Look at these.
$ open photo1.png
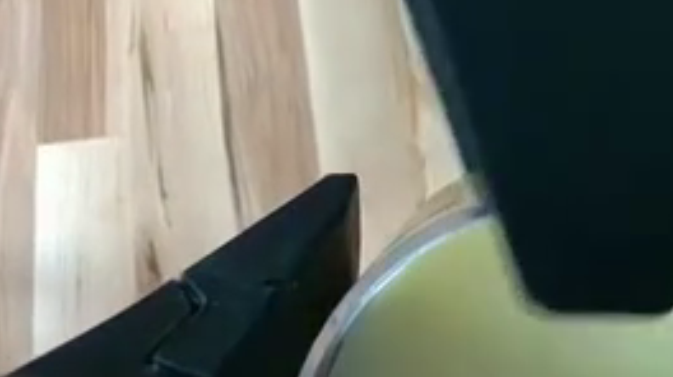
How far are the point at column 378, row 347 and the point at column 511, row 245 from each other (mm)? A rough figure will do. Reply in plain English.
A string stretched from the point at column 378, row 347 to the point at column 511, row 245 would measure 18 mm.
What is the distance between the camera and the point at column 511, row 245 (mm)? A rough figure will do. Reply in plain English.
In this image, the depth of the point at column 511, row 245 is roughly 61 mm.
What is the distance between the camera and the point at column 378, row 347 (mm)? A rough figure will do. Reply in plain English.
The point at column 378, row 347 has a depth from the camera of 73 mm.
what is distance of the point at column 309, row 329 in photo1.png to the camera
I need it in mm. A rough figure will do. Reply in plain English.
The distance from the camera to the point at column 309, row 329 in photo1.png is 93 mm.
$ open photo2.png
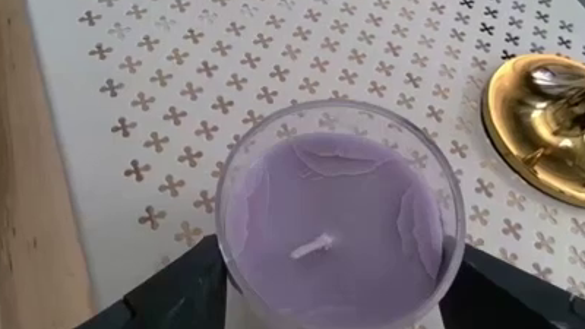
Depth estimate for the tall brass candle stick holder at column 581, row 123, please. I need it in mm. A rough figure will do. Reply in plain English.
The camera sees the tall brass candle stick holder at column 581, row 123 at a depth of 162 mm.
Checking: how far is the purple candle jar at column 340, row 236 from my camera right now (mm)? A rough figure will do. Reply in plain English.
The distance between the lens and the purple candle jar at column 340, row 236 is 100 mm.
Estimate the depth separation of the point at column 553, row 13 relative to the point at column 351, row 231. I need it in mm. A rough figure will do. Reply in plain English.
The additional distance from the camera to the point at column 553, row 13, beyond the point at column 351, row 231, is 110 mm.
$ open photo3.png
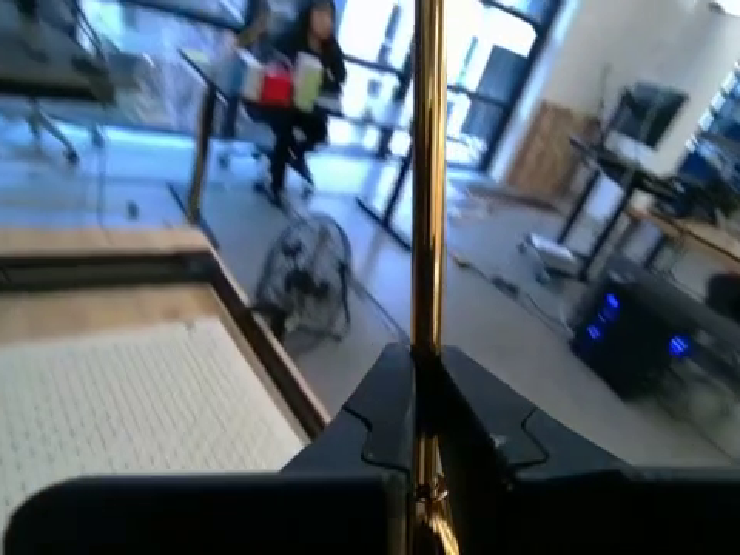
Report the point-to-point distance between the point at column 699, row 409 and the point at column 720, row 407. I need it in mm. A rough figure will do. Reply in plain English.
The distance from the point at column 699, row 409 to the point at column 720, row 407 is 156 mm.
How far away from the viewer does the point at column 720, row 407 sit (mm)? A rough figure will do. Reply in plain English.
The camera depth at the point at column 720, row 407 is 2747 mm.
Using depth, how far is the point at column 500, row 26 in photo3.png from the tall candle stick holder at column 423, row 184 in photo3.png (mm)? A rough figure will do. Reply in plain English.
The real-world distance between the point at column 500, row 26 in photo3.png and the tall candle stick holder at column 423, row 184 in photo3.png is approximately 5364 mm.
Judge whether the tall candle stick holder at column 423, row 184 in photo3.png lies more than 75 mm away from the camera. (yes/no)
Yes
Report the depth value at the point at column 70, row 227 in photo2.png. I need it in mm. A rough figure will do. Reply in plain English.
The point at column 70, row 227 in photo2.png sits 282 mm from the camera.
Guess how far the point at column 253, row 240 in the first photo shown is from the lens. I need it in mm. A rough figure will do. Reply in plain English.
The z-distance from the camera to the point at column 253, row 240 in the first photo shown is 90 mm.
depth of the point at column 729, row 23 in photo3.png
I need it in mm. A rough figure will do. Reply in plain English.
The estimated depth of the point at column 729, row 23 in photo3.png from the camera is 4042 mm.
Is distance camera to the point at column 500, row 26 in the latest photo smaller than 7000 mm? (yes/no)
Yes
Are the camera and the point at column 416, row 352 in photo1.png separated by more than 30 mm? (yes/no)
Yes
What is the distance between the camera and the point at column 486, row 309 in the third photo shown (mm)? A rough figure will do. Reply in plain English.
The photo places the point at column 486, row 309 in the third photo shown at a depth of 2971 mm.
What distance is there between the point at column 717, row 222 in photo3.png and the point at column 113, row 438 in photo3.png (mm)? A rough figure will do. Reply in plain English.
Measured in 3D, the distance from the point at column 717, row 222 in photo3.png to the point at column 113, row 438 in photo3.png is 3146 mm.
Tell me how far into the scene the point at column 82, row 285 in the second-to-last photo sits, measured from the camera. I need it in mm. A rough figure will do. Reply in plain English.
The distance from the camera to the point at column 82, row 285 in the second-to-last photo is 267 mm.
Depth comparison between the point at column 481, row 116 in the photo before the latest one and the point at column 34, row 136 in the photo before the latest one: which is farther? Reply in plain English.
Comparing the point at column 481, row 116 in the photo before the latest one with the point at column 34, row 136 in the photo before the latest one, the object at greater depth is the point at column 34, row 136 in the photo before the latest one.
